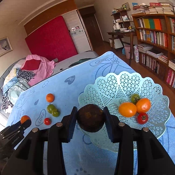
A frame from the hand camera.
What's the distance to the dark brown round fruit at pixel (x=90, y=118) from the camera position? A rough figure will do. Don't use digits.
Ten centimetres.
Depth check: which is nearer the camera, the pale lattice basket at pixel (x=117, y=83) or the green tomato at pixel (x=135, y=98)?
The green tomato.
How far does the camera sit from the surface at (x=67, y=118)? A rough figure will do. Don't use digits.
Nine centimetres.
